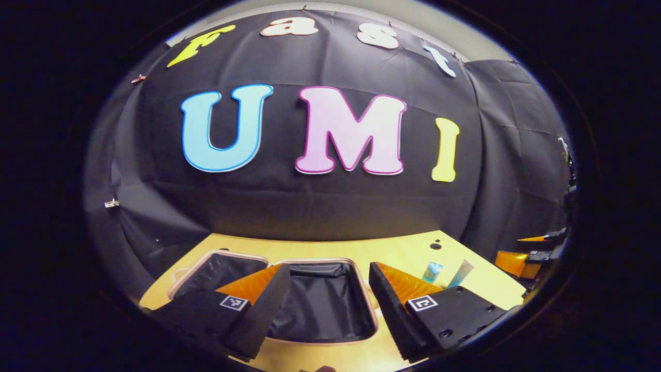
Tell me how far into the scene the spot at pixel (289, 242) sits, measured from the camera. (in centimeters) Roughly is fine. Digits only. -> 60
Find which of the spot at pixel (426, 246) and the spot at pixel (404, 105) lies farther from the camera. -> spot at pixel (426, 246)
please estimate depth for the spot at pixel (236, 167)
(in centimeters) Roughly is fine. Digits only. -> 44
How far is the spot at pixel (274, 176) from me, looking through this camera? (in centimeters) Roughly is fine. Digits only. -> 48
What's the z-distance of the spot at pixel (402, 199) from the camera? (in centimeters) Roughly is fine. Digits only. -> 57
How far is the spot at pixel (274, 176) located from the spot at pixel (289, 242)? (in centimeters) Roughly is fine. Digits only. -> 30
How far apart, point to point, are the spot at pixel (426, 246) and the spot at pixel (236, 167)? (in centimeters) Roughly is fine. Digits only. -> 78
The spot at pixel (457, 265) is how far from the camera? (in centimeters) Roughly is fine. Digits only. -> 41
